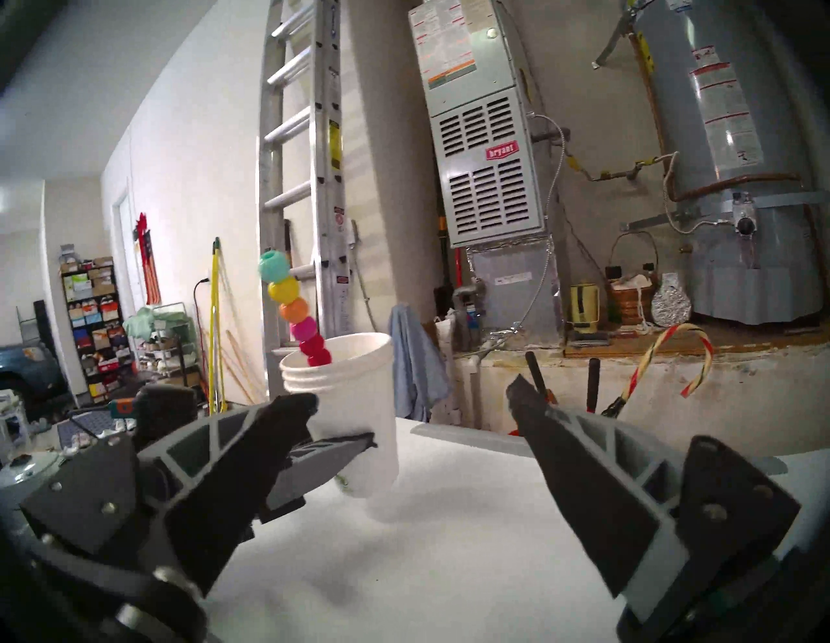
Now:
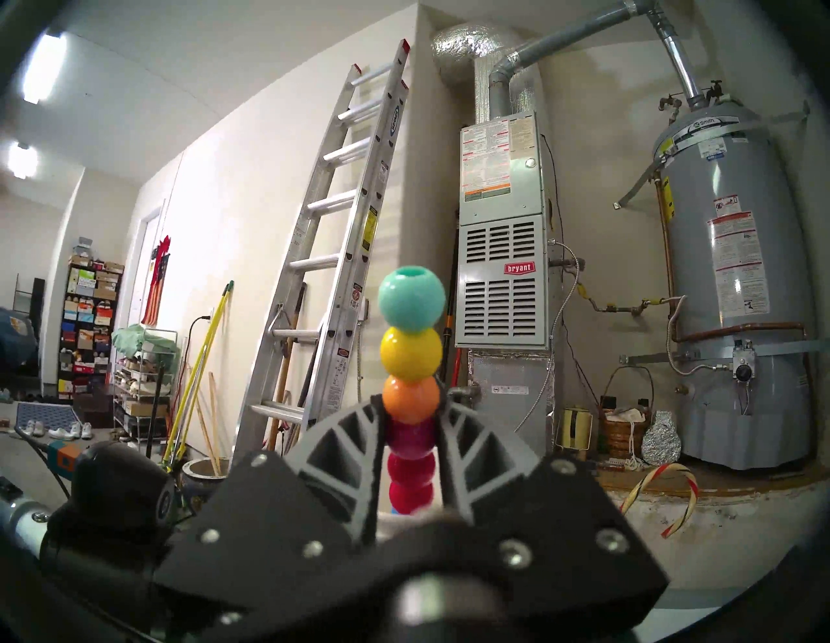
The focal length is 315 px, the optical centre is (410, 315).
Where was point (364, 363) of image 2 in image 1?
[367, 284]
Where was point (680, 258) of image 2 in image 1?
[667, 113]
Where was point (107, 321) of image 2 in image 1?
[114, 314]
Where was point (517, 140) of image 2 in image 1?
[472, 11]
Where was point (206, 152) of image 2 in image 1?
[151, 117]
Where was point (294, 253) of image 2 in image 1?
[267, 192]
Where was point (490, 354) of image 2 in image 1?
[488, 247]
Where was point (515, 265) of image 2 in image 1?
[497, 149]
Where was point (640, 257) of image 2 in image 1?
[628, 116]
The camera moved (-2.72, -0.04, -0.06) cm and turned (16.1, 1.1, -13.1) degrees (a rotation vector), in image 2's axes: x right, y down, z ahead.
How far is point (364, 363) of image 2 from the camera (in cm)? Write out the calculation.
Same point in image 1: (367, 284)
Lens distortion: small
Corrected for the turn = (367, 284) rotated by (-16.1, -1.1, 13.1) degrees = (359, 363)
Parallax in x = 359 - 364 = -5 px, too small to triangulate
Estimated depth ~ 144.6 cm
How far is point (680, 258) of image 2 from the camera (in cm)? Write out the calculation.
Same point in image 1: (667, 113)
Lens distortion: too large to triangulate
Estimated depth ~ 116.2 cm
